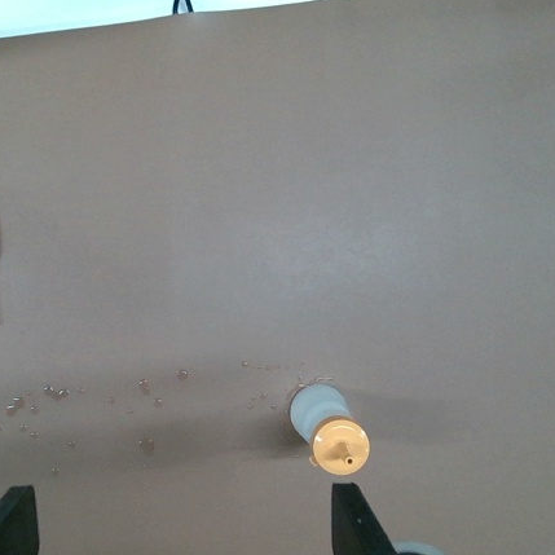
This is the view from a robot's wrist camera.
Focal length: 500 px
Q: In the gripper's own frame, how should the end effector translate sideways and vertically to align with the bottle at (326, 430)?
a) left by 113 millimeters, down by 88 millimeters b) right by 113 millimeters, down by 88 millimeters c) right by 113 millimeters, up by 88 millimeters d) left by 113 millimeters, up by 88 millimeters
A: b) right by 113 millimeters, down by 88 millimeters
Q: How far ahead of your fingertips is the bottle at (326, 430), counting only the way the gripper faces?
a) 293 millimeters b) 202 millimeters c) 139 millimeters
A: a) 293 millimeters
